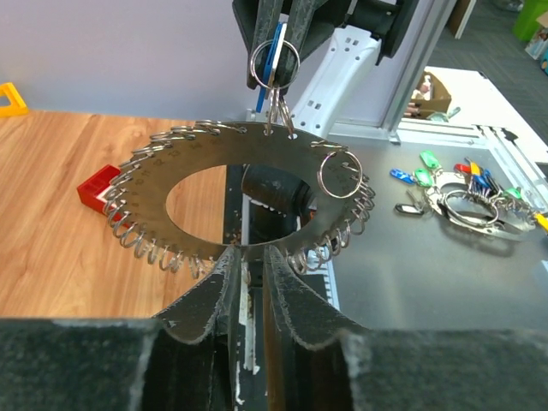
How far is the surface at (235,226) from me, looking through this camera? Around 21.7 inches.
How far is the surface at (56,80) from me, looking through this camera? Around 27.3 inches.
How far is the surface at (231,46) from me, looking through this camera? Around 26.3 inches.
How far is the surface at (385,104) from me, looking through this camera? Around 29.6 inches.
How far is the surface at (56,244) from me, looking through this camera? Around 18.9 inches.
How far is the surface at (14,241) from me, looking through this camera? Around 18.6 inches.
